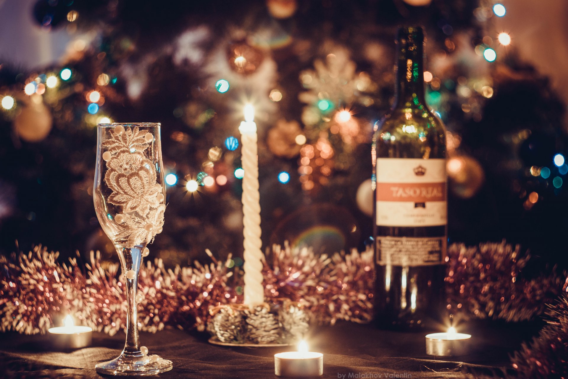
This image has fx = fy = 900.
What gripper opening do I need for the wine bottle at <408, 196>? 7.0 cm.
What gripper opening do I need for the christmas ball ornament at <33, 119>? 5.9 cm.
What gripper opening do I need for the tealight candle at <71, 335>? 4.0 cm.
What gripper opening do I need for the champagne flute glass? 5.3 cm.
What gripper opening do I need for the pine cone at <262, 326>? 3.2 cm.
Let me know the depth of the christmas ball ornament at <33, 119>. 111.4 cm.
The pine cone at <262, 326> and the wine bottle at <408, 196>: distance? 19.4 cm.
